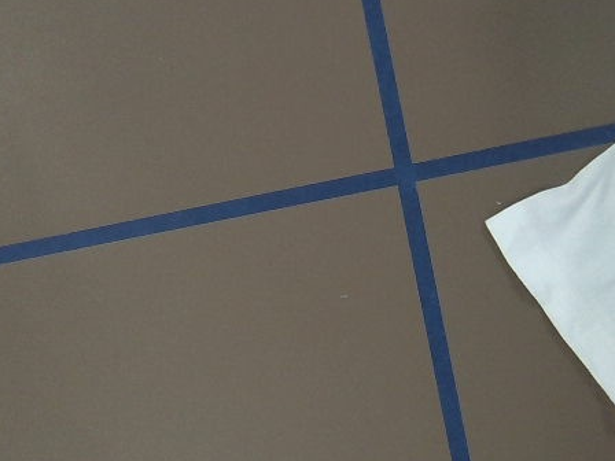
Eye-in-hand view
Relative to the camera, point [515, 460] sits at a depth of 0.349 m.
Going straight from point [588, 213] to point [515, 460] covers 0.139 m.
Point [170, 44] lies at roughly 0.362 m from the camera.
